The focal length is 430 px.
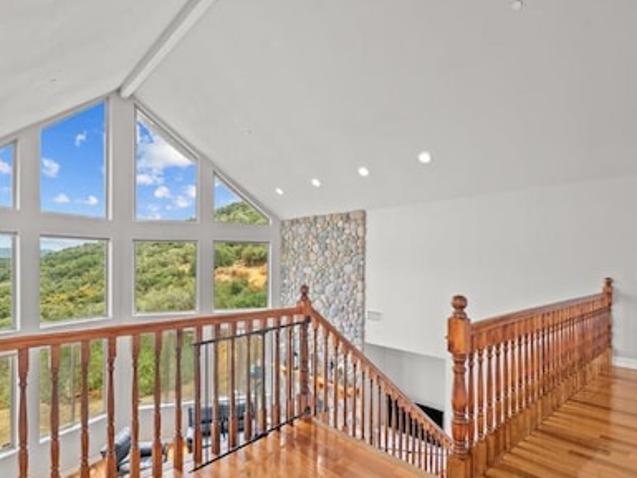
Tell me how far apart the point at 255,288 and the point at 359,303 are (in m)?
2.22

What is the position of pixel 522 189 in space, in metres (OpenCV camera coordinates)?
(2.64, -0.63, 5.85)

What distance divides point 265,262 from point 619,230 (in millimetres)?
5940

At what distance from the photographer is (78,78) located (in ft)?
15.9

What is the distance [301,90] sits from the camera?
5300 mm

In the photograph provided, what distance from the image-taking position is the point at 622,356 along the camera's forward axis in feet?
16.4

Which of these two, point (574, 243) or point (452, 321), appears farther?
point (574, 243)

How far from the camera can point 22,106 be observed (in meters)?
4.70

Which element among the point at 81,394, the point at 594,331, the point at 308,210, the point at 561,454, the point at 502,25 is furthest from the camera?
the point at 308,210

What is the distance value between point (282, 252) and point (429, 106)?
488 cm

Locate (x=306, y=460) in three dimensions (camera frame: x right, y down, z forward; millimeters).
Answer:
(-81, 1360, 2528)

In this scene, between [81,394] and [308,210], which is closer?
[81,394]

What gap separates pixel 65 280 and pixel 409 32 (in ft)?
19.3

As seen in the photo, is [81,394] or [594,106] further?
[594,106]

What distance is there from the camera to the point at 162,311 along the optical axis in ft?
24.0

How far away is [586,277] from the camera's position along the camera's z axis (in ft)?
17.3

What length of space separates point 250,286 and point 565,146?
5862mm

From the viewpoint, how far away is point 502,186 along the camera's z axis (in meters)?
5.90

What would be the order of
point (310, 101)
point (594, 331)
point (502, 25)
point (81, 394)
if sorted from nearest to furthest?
point (81, 394), point (502, 25), point (594, 331), point (310, 101)

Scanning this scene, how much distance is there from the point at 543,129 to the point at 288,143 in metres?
3.33

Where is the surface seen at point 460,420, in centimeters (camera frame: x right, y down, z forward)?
(75, 98, 229)

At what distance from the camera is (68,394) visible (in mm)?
5771

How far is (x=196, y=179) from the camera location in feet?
25.8
